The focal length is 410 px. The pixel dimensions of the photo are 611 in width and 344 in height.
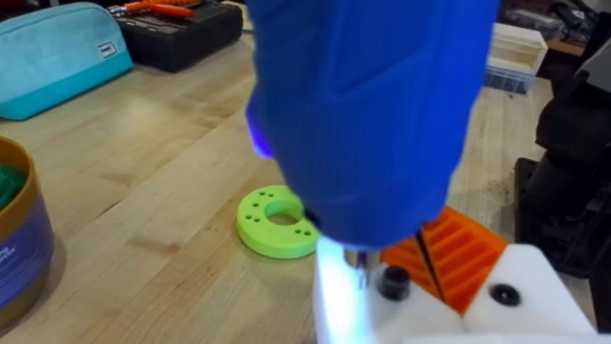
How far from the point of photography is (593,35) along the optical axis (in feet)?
4.088

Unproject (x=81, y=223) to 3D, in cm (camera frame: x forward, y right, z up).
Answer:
(36.8, -20.0, -4.6)

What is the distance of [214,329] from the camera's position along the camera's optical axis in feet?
0.977

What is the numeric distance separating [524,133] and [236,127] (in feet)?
1.368

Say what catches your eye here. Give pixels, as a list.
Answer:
- white block (446, 325)

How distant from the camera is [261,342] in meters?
0.295

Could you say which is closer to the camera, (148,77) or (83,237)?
(83,237)

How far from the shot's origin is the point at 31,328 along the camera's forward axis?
0.282 meters

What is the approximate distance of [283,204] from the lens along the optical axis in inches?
15.38

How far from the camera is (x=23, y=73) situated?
481 mm

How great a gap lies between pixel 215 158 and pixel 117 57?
0.245m

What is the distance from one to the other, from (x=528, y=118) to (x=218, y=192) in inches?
20.00

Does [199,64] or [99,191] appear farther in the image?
[199,64]

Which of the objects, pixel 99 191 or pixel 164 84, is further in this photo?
pixel 164 84

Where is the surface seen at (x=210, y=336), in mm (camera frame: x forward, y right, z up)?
(293, -68, -118)

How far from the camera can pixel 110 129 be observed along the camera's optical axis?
494mm

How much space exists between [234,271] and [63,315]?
0.414 feet

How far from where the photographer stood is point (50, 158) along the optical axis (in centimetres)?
43.7
